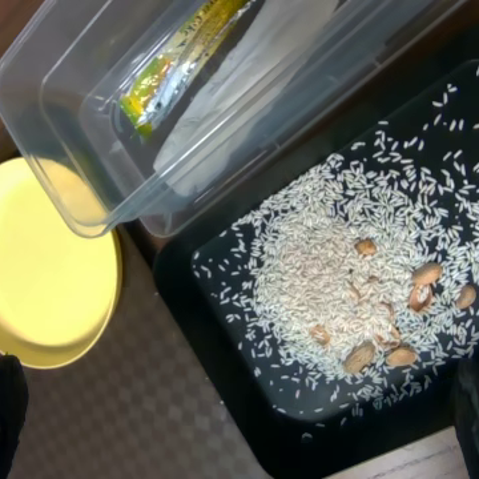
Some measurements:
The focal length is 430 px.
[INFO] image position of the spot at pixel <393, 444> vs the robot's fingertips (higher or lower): lower
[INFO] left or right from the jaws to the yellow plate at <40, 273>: left
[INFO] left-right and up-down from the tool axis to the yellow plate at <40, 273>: 17.9 cm to the left, 12.3 cm down
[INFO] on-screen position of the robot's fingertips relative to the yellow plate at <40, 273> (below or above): below
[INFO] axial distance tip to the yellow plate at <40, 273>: 27.3 cm
